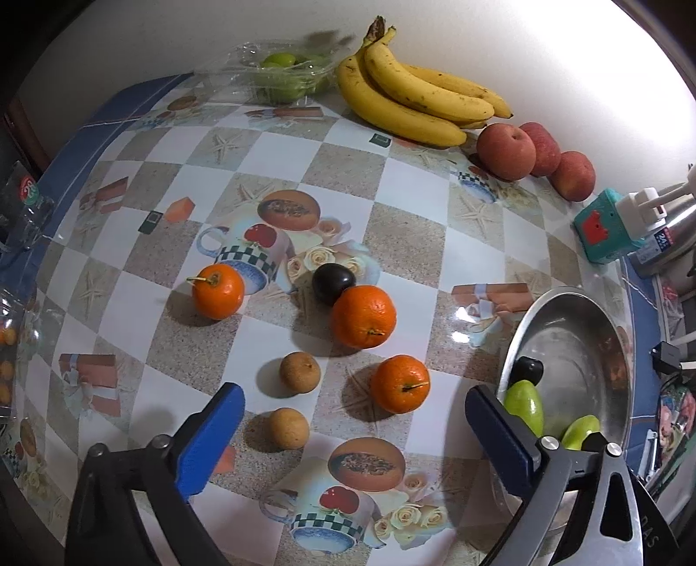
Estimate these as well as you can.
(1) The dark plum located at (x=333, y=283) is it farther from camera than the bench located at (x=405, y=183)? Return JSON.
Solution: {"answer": false}
